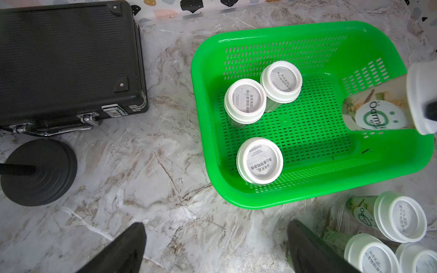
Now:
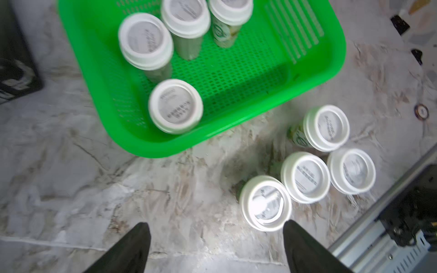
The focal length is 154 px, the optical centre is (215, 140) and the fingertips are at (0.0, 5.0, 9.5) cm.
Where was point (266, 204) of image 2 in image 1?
out of view
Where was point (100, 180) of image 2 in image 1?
[171, 200]
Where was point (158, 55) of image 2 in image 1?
[254, 116]
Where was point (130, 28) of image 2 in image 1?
[236, 88]
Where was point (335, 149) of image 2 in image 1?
[407, 242]
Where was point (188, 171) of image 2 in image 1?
[245, 214]
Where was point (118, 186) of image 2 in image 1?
[184, 209]
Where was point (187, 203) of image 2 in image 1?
[239, 245]
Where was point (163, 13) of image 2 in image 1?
[263, 79]
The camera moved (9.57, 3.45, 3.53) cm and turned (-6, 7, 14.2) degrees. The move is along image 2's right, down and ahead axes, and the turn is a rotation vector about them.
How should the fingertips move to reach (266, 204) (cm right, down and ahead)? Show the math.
Same point in image 1: out of view, so can't triangulate
Depth ≈ 20.9 cm
Right of the camera ≈ 6.9 cm
Down from the camera ≈ 8.1 cm
From the fingertips = (right, down, depth) - fingertips = (6.9, 8.1, 20.9) - (0.0, 5.0, 9.5) = (6.9, 3.1, 11.4) cm
Between the fingers? no
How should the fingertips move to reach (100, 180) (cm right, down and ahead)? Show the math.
Same point in image 1: (171, 200)
Lens distortion: small
Without the rotation = (171, 200) rotated by (6, -7, -14.2) degrees = (167, 195)
Disparity in x = 167 - 100 = 67 px
Pixels from centre = 167 - 215 = -48 px
Depth = (focal length · move right - pixels from centre · move ahead) / disparity = (154 · 9.57 - (-48) · 3.53) / 67 = (1473.78 - (-169.44)) / 67 = 1643.22 / 67 = 24.5 cm
Right of the camera ≈ -18.5 cm
Down from the camera ≈ 5.9 cm
From the fingertips = (right, down, depth) - fingertips = (-18.5, 5.9, 24.5) - (0.0, 5.0, 9.5) = (-18.5, 0.9, 15.0) cm
Between the fingers? no
